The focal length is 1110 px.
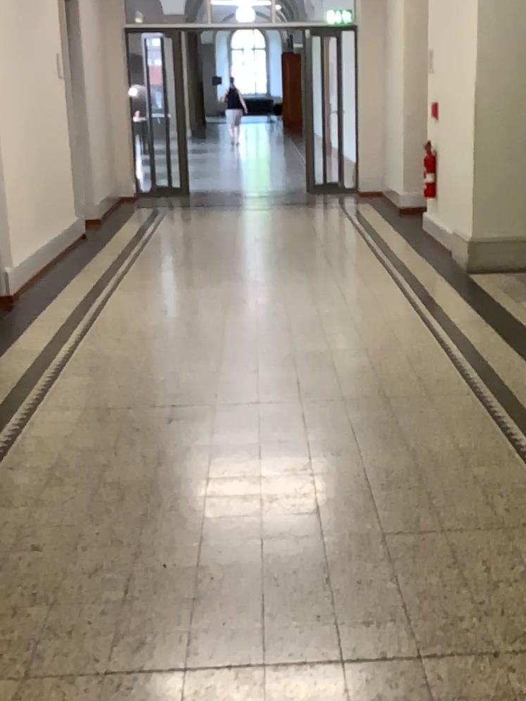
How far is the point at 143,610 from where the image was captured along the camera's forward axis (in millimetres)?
3166

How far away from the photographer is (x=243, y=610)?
3.15 metres

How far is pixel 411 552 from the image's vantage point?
3493mm

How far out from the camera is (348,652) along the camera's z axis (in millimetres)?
2893

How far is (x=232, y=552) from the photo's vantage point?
3.54 metres

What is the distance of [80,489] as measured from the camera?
4134mm
